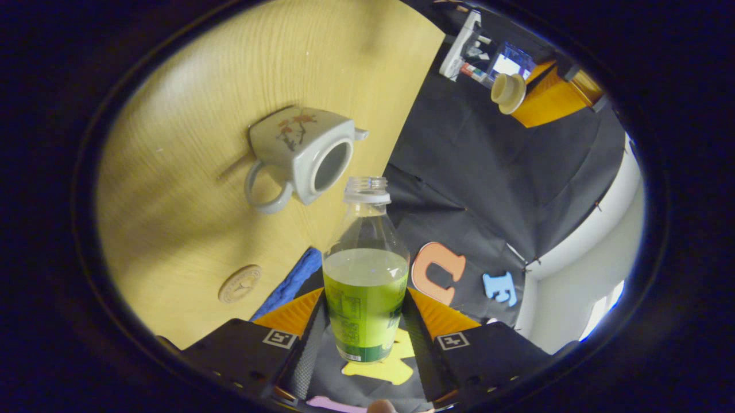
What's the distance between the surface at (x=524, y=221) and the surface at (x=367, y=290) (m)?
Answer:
1.290m
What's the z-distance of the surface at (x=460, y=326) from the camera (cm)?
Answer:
7.7cm
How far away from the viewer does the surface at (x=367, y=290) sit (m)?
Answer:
0.099m
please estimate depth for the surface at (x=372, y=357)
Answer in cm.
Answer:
12.0cm
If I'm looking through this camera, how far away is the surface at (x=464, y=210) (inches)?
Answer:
35.0in
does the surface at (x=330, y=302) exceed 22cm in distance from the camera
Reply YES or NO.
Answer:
NO
